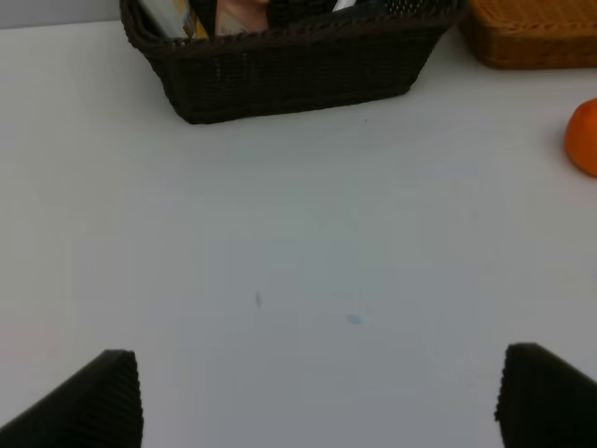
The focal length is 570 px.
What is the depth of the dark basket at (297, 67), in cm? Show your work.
Physical size: about 19.8 cm
Edge pixels: (149, 62), (424, 62)
Size in the image = 424 - 149 = 275 px
Distance from the camera = focal length * physical size / size in the image = 570 * 19.8 / 275 = 41.0 cm
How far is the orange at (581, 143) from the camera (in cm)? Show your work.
Physical size: about 4.5 cm
Edge pixels: (581, 105), (581, 169)
Size in the image = 169 - 105 = 64 px
Distance from the camera = focal length * physical size / size in the image = 570 * 4.5 / 64 = 40.1 cm
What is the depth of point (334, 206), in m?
0.385
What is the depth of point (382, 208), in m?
0.386
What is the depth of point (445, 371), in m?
0.312
